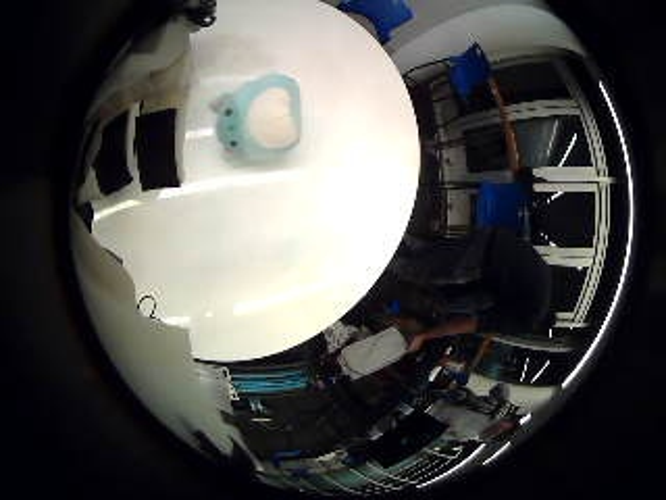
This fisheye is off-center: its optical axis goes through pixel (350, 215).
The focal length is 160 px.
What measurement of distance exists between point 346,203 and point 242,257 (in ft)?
0.73

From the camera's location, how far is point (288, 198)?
260mm

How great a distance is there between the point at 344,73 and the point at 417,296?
2146 millimetres

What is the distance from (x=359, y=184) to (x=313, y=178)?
0.11 meters

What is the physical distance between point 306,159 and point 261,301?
27.6 cm

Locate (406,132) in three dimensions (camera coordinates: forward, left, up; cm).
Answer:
(44.3, -16.9, 25.7)

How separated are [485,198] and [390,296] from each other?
133.9 centimetres

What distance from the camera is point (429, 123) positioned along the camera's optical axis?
2028 mm

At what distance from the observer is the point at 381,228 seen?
15.18 inches

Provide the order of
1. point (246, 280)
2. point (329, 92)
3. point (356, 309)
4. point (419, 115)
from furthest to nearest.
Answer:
point (419, 115)
point (356, 309)
point (329, 92)
point (246, 280)

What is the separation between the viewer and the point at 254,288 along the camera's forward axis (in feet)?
0.74

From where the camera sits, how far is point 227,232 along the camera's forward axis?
20.4 cm

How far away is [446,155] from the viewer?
2.15 m

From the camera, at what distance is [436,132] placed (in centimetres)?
213.3

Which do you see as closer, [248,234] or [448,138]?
[248,234]

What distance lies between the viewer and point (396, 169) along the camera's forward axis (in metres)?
0.41

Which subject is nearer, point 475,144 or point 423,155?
point 423,155

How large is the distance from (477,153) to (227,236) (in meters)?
3.27

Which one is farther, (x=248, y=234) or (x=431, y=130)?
(x=431, y=130)

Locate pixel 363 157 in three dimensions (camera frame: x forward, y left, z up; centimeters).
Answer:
(34.9, -2.2, 13.0)

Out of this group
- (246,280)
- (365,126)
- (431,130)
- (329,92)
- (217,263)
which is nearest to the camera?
(217,263)

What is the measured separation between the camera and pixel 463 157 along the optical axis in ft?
7.45

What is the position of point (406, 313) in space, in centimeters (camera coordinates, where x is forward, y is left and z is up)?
(101.7, -40.6, -76.3)
